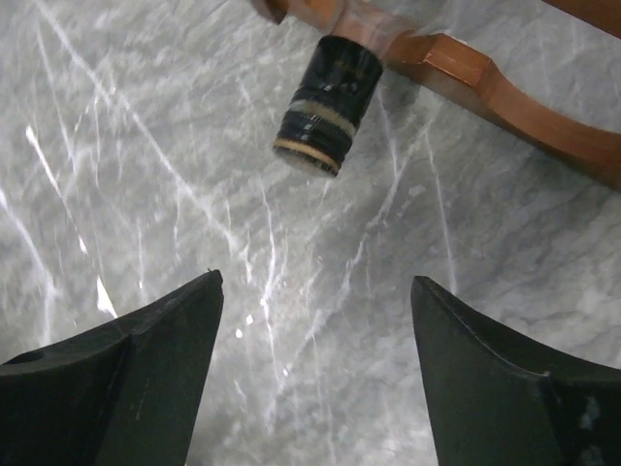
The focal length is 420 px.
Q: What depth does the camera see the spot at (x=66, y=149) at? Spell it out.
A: Twenty-eight centimetres
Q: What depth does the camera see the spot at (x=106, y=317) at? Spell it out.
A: Twenty-seven centimetres
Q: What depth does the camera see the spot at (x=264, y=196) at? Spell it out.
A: Twenty-five centimetres
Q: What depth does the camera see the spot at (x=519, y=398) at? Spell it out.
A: Six centimetres
